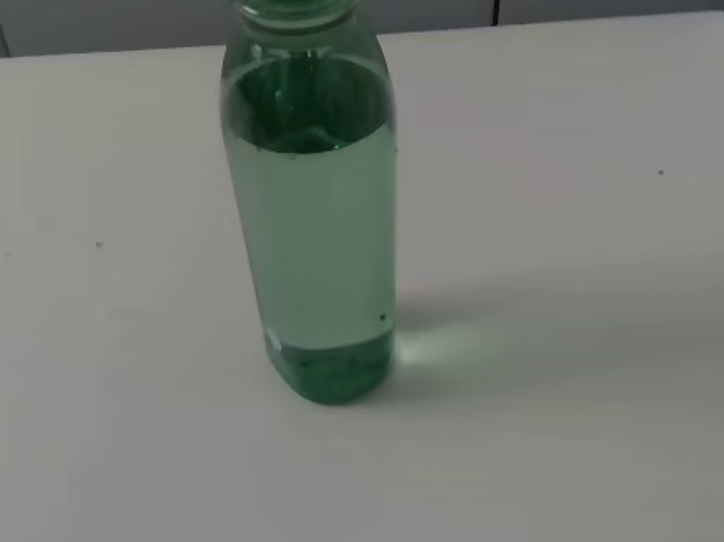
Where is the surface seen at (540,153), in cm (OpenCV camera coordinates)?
(10.3, -6.7, 58.3)

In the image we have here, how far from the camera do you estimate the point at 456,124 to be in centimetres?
60.3

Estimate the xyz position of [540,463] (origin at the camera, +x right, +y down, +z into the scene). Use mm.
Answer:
(79, 84, 437)

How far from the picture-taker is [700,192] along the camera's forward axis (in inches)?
22.03

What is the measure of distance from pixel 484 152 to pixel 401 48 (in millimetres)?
121

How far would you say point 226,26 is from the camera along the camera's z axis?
77.8 centimetres

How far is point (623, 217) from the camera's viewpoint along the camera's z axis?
546 mm

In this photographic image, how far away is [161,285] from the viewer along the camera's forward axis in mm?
510

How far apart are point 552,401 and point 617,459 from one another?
0.040 m

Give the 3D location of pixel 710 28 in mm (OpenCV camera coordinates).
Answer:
(229, -159, 678)

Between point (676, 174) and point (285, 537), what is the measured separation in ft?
1.014

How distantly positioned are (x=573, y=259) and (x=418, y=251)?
8.0 centimetres

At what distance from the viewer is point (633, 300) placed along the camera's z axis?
0.503 metres

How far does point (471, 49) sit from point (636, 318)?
0.804ft

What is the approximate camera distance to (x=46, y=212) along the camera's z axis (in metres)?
0.548

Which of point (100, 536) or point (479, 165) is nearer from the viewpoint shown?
point (100, 536)

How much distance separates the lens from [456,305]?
1.641 ft

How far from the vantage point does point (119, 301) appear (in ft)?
1.645

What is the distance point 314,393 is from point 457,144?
204 mm
